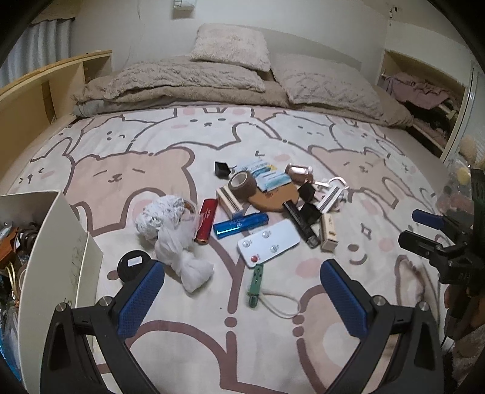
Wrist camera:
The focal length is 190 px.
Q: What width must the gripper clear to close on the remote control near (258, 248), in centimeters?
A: 3.9 cm
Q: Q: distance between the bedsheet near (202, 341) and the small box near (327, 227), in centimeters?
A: 21.8 cm
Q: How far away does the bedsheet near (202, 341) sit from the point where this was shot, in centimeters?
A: 15.4 cm
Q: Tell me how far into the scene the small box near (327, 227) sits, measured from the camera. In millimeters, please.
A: 247 mm
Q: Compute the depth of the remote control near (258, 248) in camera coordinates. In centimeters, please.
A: 23.4 cm
